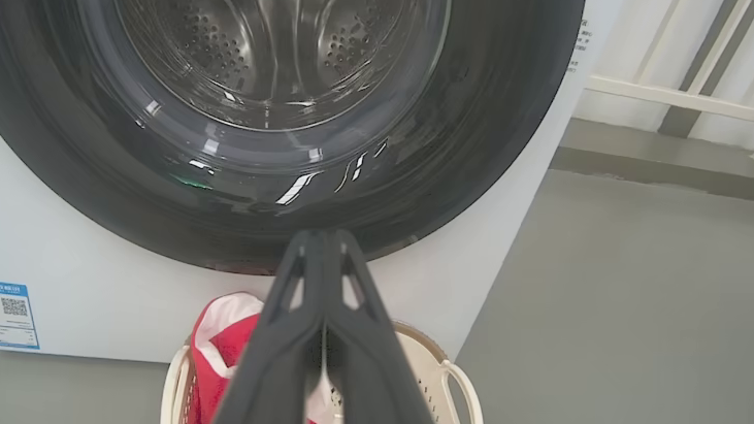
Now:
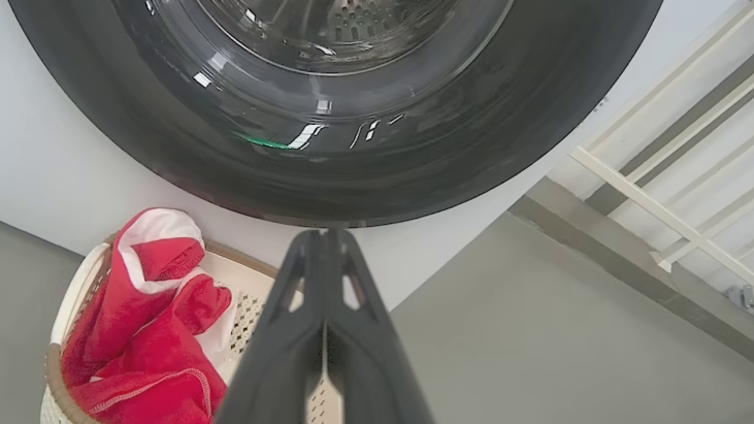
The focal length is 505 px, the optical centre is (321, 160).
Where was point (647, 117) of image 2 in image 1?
[684, 22]
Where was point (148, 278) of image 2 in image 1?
[229, 364]
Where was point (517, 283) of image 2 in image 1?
[617, 239]
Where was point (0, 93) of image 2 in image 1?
[56, 247]
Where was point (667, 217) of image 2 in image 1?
[752, 113]
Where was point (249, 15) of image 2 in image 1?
[228, 97]
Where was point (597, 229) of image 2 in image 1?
[683, 154]
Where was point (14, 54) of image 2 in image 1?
[54, 210]
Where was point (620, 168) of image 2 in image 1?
[678, 85]
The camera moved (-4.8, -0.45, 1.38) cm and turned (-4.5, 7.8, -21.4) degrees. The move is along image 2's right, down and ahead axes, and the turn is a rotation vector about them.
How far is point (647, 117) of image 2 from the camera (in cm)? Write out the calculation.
Match in image 1: (684, 22)
Lens distortion: too large to triangulate
Depth by eye ≈ 145.8 cm
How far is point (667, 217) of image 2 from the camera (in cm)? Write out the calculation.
Match in image 1: (752, 113)
Lens distortion: too large to triangulate
Depth by eye ≈ 154.0 cm
